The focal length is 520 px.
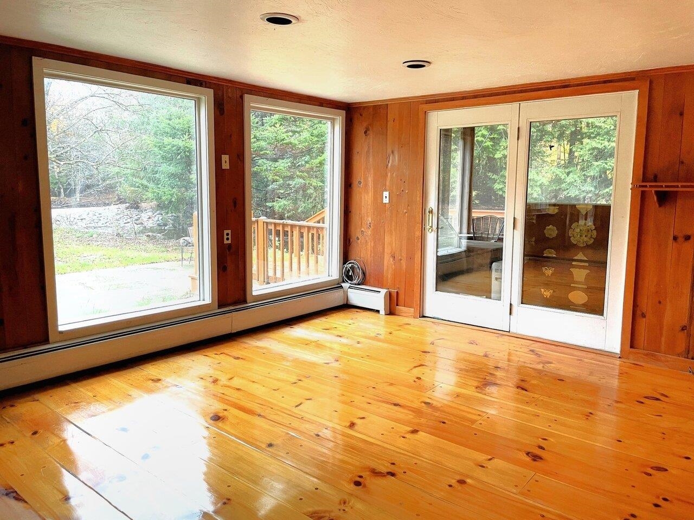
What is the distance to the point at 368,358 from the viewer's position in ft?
13.4

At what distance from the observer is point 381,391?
3436mm

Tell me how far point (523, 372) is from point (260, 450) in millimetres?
2111

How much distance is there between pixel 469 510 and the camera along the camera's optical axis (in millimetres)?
2162

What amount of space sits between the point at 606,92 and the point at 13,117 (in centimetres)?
427

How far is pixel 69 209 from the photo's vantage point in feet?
11.9

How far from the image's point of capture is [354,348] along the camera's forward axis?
14.4ft

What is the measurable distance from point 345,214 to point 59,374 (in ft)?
10.9

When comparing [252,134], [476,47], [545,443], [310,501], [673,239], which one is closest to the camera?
[310,501]

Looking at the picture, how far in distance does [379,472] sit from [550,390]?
1.60 meters

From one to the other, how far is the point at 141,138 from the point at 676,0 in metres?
3.55

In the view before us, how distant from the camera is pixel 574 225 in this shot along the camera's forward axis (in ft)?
14.3

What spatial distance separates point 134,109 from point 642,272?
13.6ft

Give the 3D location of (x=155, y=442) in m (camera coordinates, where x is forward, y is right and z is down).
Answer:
(2.70, -1.00, 0.96)

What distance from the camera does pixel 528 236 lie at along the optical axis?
4605 mm

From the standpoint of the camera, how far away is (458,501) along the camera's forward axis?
2.23 meters

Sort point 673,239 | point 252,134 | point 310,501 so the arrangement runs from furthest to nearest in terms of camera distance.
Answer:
point 252,134
point 673,239
point 310,501

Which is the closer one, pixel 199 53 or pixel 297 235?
pixel 199 53

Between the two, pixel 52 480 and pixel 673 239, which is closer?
pixel 52 480

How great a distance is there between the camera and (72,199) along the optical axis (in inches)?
144

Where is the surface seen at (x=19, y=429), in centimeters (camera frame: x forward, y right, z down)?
(281, -179, 93)

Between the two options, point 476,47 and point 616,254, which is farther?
point 616,254

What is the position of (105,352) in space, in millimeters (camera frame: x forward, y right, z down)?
(3723, -1741, 668)
